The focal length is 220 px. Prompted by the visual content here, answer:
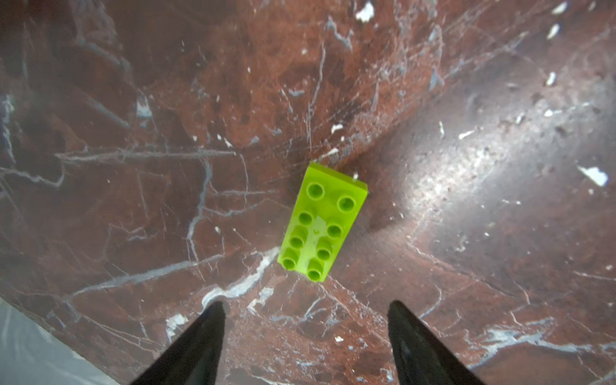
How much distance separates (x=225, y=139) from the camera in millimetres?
119

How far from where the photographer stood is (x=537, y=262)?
0.109 metres

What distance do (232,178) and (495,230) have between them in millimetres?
142

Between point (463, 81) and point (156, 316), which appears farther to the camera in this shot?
point (156, 316)

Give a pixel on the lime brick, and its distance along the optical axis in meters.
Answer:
(321, 222), 0.116 meters

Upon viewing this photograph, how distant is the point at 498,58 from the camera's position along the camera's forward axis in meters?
0.082

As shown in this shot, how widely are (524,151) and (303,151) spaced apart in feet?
0.317

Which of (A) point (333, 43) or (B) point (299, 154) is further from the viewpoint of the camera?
(B) point (299, 154)

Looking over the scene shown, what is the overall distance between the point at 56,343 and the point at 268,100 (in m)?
0.505

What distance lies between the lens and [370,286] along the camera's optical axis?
0.139 m

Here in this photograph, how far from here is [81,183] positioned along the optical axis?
15.8 cm

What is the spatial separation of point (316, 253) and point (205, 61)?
0.107 meters

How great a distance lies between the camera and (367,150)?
0.345 feet

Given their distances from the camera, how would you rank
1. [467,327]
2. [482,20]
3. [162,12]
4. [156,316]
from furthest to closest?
[156,316], [467,327], [162,12], [482,20]

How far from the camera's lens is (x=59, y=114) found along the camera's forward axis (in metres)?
0.136

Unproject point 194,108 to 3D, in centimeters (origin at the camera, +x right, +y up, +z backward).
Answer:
(-6.0, 4.2, -11.6)

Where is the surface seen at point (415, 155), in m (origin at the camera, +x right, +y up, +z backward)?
(0.051, 0.016, -0.101)

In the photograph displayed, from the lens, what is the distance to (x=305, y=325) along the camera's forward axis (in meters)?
0.168
